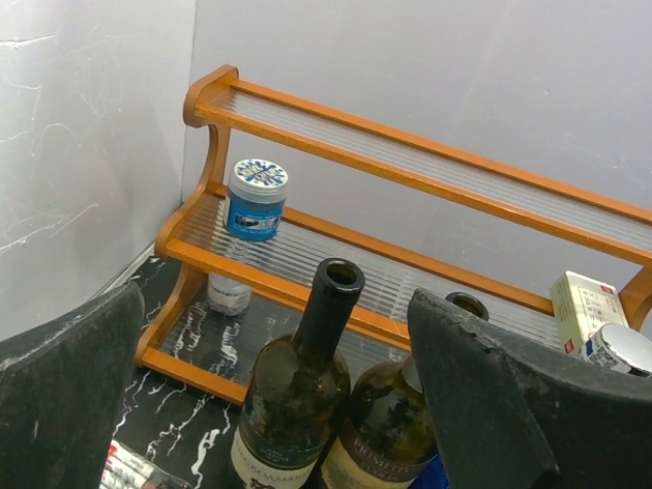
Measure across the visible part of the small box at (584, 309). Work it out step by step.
Actual size: about 6.8 cm
Opposite edges: (556, 319), (618, 298)
Size in the image = sqrt((618 - 556)^2 + (319 - 298)^2) = 65 px
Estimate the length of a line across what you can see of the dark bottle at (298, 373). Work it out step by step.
Actual size: about 6.9 cm
Opposite edges: (255, 362), (349, 388)
Size in the image = sqrt((349 - 255)^2 + (388 - 362)^2) = 98 px
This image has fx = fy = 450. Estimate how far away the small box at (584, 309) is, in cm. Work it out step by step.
Distance from the camera = focal length * actual size / size in the image = 450 * 6.8 / 65 = 47.1 cm
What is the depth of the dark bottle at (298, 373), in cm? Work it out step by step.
Distance from the camera = focal length * actual size / size in the image = 450 * 6.9 / 98 = 31.7 cm
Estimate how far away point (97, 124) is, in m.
0.499
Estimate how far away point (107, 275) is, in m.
0.640
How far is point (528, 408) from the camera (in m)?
0.078
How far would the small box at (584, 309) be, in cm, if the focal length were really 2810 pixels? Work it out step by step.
Distance from the camera = focal length * actual size / size in the image = 2810 * 6.8 / 65 = 294.0 cm
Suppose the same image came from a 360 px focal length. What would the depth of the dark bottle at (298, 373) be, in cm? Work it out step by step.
Distance from the camera = focal length * actual size / size in the image = 360 * 6.9 / 98 = 25.3 cm
